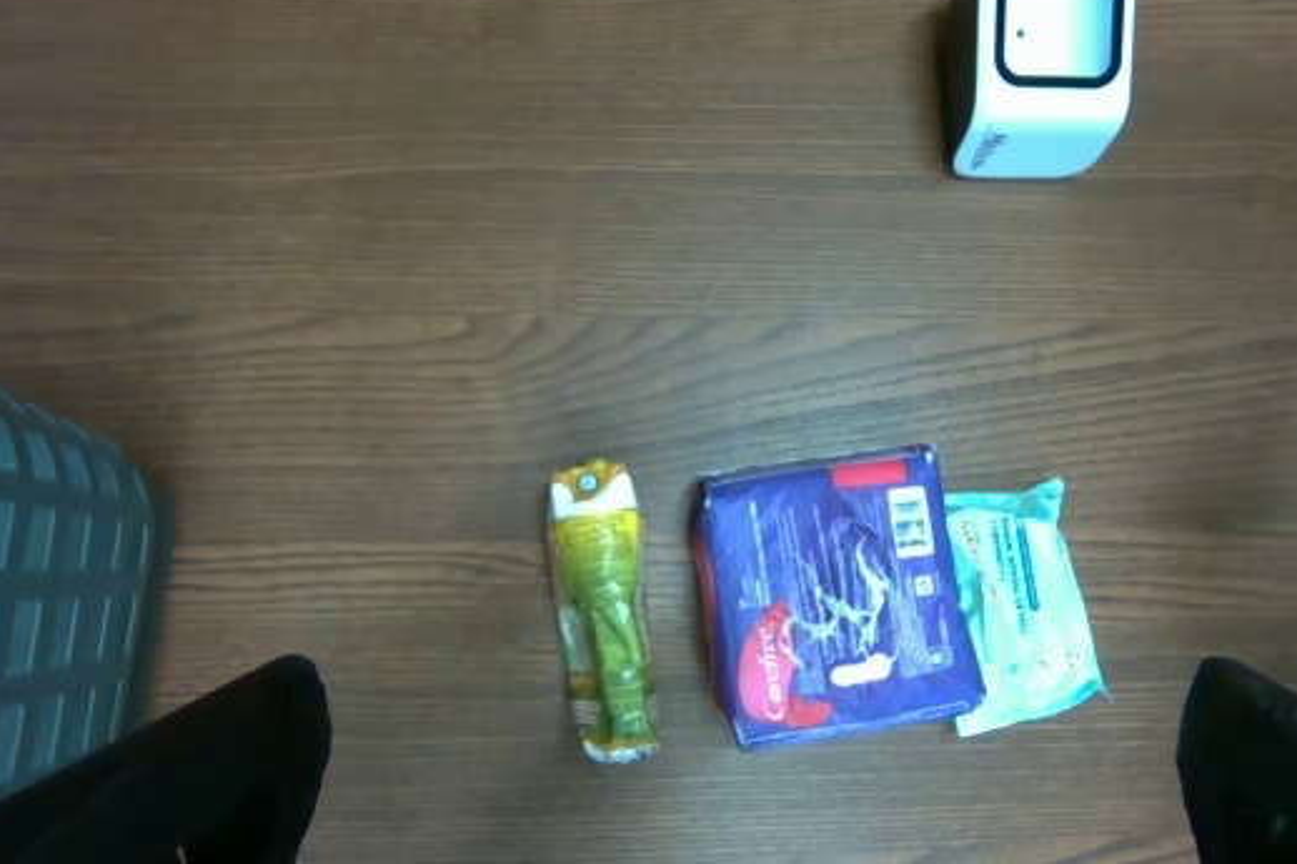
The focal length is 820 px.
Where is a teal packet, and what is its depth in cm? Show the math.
Location: (1022, 604)
Edges: (1000, 494), (1032, 717)
Apparent span = √((1032 − 1000)² + (717 − 494)²) = 225 px
True span ≈ 11.4 cm
Depth = focal length × true span / apparent span = 820 × 11.4 / 225 = 41.5 cm
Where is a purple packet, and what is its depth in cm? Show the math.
Location: (832, 617)
Edges: (814, 462), (856, 730)
Apparent span = √((856 − 814)² + (730 − 462)²) = 271 px
True span ≈ 12.4 cm
Depth = focal length × true span / apparent span = 820 × 12.4 / 271 = 37.5 cm
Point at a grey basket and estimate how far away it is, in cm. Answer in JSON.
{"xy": [53, 537], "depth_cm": 31.2}
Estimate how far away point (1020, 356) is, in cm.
47.5
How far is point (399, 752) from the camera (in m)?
0.402
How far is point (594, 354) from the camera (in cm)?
45.1
